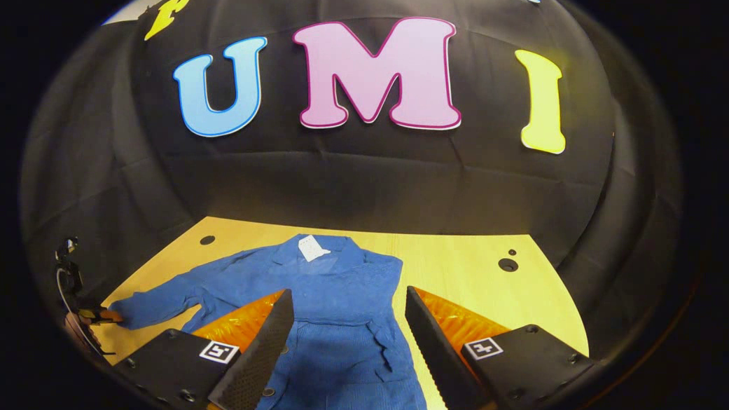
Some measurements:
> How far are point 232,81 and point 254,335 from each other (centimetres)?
59.7
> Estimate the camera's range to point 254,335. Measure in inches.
3.1
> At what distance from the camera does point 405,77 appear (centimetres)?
38.1
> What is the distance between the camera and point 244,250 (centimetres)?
52.1
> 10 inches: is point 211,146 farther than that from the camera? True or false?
true
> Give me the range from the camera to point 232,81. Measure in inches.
15.9
